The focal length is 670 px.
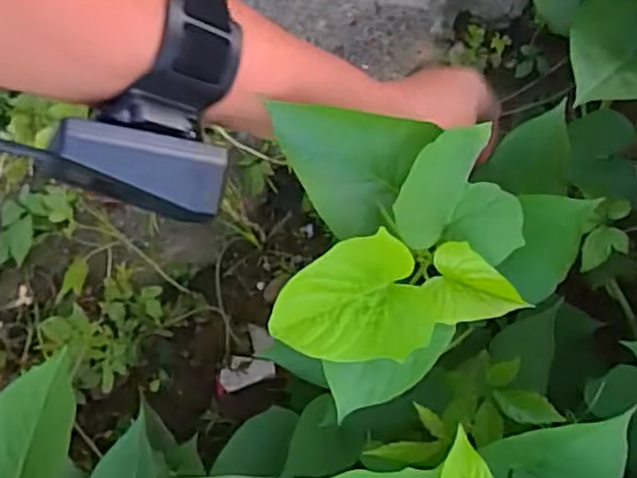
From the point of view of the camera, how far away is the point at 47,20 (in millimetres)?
244

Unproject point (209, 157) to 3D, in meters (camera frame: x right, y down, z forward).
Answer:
(-0.047, -0.035, 0.291)

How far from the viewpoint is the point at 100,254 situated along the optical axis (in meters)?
0.621

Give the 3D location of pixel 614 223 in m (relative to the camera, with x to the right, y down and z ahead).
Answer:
(0.191, -0.010, 0.430)

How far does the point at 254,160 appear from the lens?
0.592 metres

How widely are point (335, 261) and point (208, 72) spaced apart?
3.68 inches

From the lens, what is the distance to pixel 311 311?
0.298 m

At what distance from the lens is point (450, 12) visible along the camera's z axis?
1.947ft

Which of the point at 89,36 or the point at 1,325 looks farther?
the point at 1,325

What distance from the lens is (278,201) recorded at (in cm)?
60.1

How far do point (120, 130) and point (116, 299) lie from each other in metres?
0.318

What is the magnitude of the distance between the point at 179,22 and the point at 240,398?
373 mm

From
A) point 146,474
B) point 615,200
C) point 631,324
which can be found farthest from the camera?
point 631,324

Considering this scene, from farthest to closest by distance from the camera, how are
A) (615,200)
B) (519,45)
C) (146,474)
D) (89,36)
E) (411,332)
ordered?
(519,45)
(615,200)
(146,474)
(411,332)
(89,36)

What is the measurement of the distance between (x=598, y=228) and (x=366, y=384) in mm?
208

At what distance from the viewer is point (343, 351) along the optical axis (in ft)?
0.966

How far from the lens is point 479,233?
0.295 metres

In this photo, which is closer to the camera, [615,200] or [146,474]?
[146,474]

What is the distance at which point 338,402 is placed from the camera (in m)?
0.318

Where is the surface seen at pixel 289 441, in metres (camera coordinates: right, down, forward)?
(-0.019, 0.130, 0.435)

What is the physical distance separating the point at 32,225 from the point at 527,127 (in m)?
0.467

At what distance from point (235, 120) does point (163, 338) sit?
1.018 feet

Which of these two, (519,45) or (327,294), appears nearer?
(327,294)
